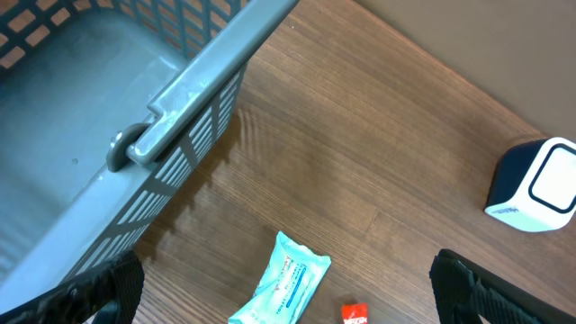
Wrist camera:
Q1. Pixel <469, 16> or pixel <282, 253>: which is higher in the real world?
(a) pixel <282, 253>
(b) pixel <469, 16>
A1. b

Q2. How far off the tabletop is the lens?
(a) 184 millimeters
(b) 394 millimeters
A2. b

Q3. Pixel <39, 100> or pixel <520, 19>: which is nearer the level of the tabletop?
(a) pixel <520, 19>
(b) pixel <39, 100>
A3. b

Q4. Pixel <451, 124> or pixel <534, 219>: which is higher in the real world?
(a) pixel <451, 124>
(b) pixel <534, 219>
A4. b

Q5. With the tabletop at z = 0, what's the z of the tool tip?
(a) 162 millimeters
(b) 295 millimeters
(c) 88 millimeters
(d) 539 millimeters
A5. b

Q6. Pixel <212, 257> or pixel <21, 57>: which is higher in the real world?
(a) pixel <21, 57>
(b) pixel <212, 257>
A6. a

